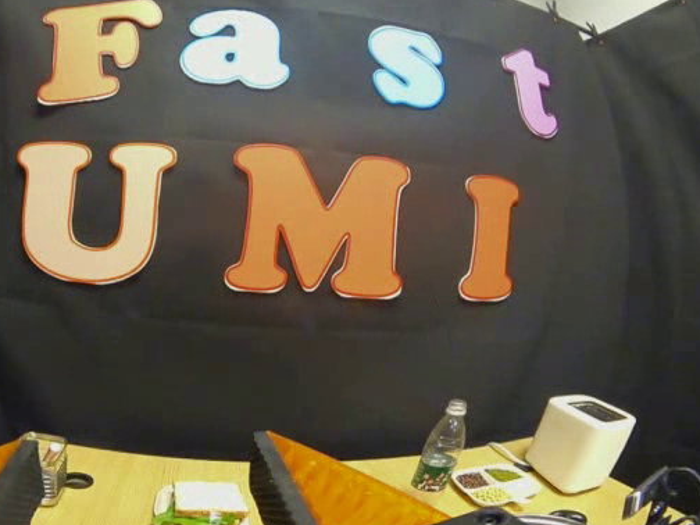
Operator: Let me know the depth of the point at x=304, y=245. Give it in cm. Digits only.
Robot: 84.8
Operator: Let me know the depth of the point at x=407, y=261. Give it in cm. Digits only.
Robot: 89.1
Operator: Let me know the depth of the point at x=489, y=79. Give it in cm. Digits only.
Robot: 98.7
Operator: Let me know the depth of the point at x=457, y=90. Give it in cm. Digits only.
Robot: 95.6
